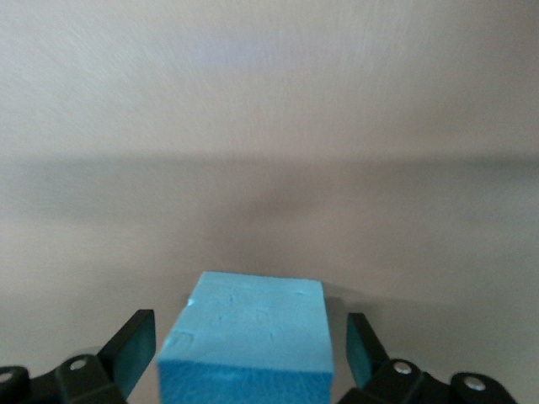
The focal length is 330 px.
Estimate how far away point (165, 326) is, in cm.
16.7
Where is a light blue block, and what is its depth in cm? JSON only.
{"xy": [249, 341], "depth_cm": 11.5}
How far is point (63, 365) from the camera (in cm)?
10.4
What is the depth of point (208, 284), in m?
0.145
